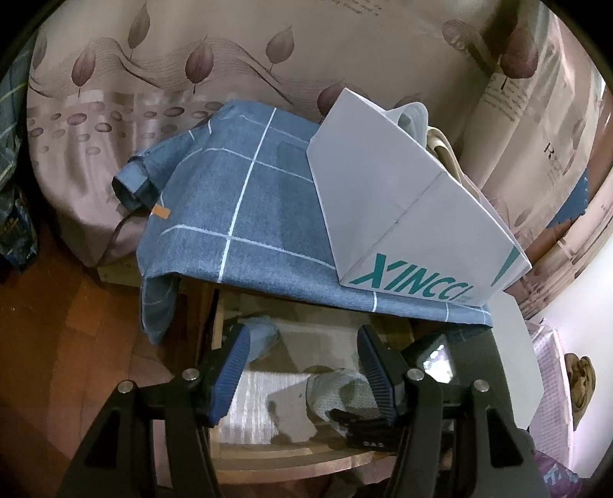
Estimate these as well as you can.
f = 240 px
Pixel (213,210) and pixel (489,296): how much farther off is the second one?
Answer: 105mm
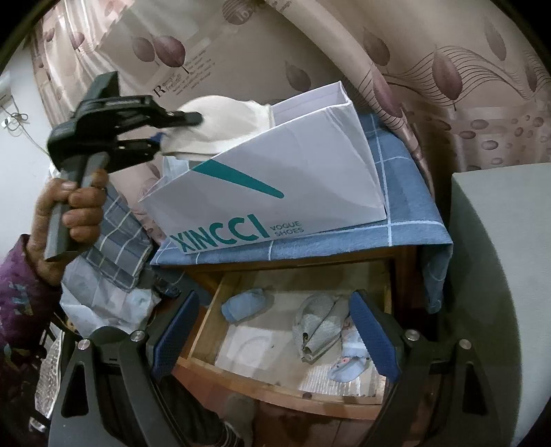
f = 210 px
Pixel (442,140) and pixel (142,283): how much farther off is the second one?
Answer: 650mm
